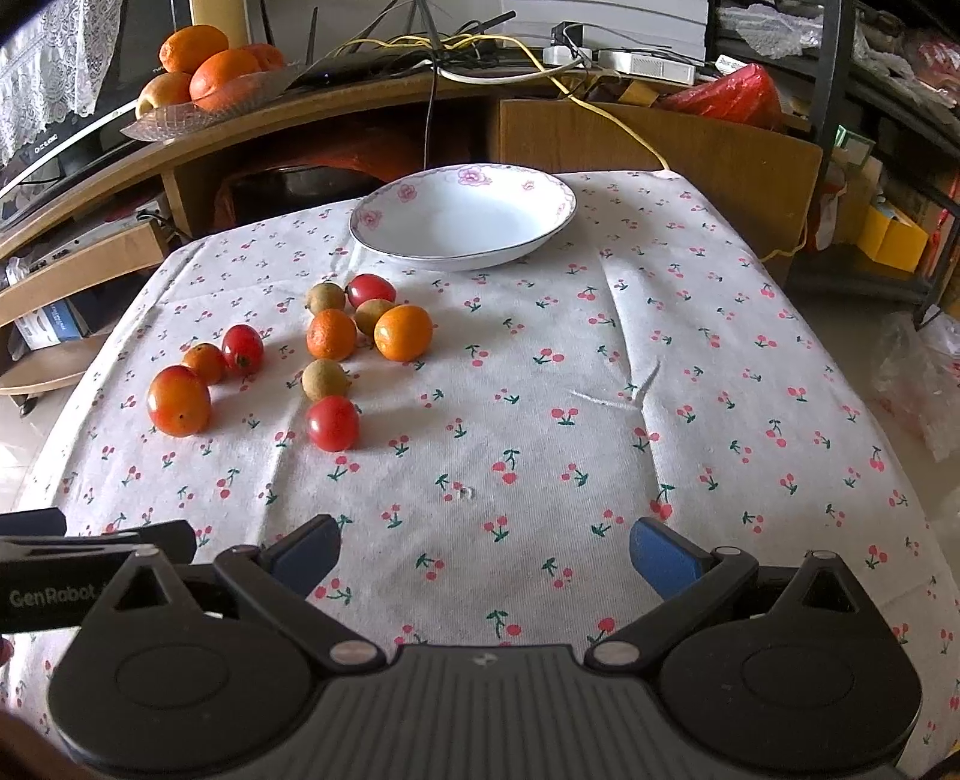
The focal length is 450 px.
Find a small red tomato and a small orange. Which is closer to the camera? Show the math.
Small red tomato: at (331, 418), depth ≈ 21.8 cm
Small orange: at (405, 329), depth ≈ 25.4 cm
Depths: 21.8 < 25.4
Closer to the camera: small red tomato
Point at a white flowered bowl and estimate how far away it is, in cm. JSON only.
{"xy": [481, 215], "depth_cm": 37.6}
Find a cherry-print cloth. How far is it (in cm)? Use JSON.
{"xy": [624, 372], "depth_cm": 25.0}
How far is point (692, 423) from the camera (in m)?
0.22
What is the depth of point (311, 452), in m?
0.23
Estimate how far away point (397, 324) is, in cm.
25.4
